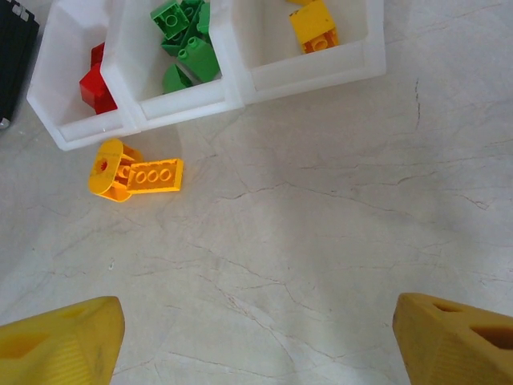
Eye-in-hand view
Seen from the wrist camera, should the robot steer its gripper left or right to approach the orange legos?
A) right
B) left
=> B
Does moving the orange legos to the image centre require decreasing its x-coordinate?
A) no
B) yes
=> A
